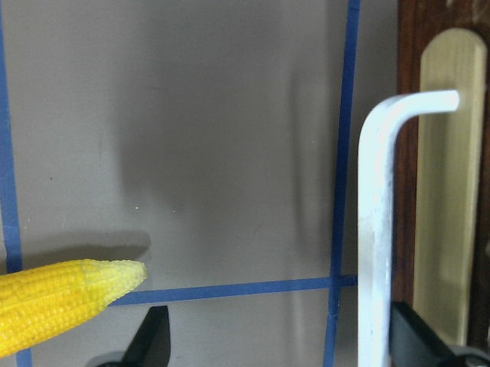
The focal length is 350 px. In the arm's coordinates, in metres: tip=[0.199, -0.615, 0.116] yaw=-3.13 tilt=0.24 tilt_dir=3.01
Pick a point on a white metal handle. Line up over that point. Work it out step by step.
White metal handle: at (383, 124)
Spot straight below the gripper: (227, 236)
Error right in the image ≈ 0.032 m
Error up in the image ≈ 0.083 m
Image right, in the arm's axes = (cos(yaw), sin(yaw)) = (cos(-3.13), sin(-3.13)) = (-1.000, -0.012)
Image up, in the arm's axes = (-sin(yaw), cos(yaw)) = (0.012, -1.000)
Move = error right · image right + error up · image up = 0.032 · (-1.000, -0.012) + 0.083 · (0.012, -1.000) = (-0.031, -0.083) m
Goal = tip + move = (0.199, -0.615) + (-0.031, -0.083) = (0.168, -0.698) m
Length of the move = √((-0.031)² + (-0.083)²) = 0.089 m
Lined up before moving (within 0.02 m)? 0.089 ≥ 0.02, so no
